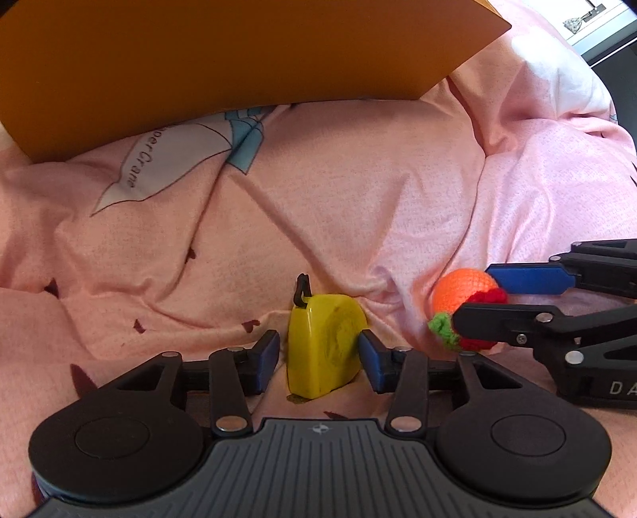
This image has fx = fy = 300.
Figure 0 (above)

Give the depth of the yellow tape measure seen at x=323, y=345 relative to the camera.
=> The yellow tape measure seen at x=323, y=345 sits about 13.6 centimetres away.
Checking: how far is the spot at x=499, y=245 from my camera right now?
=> About 17.5 centimetres from the camera.
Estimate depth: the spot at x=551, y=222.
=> Depth: 16.6 centimetres.
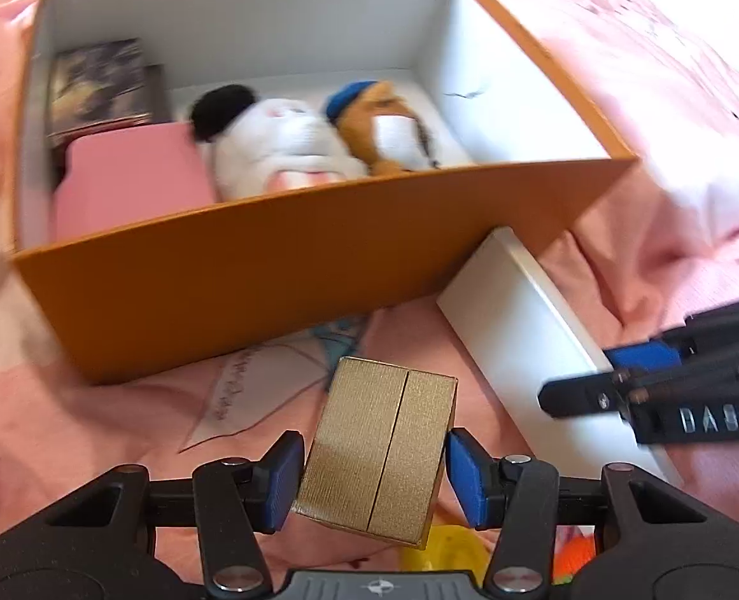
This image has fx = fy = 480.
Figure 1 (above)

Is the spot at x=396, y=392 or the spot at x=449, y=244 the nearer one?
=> Should be the spot at x=396, y=392.
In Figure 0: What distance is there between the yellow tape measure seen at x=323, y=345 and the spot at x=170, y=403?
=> Roughly 8.4 centimetres in a straight line.
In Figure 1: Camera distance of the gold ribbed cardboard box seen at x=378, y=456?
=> 13.9 centimetres from the camera.
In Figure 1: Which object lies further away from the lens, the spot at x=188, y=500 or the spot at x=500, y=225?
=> Farther: the spot at x=500, y=225
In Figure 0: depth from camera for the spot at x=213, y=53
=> Maybe 9.9 centimetres.
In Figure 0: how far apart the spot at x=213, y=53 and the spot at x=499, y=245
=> Close to 20.0 centimetres.
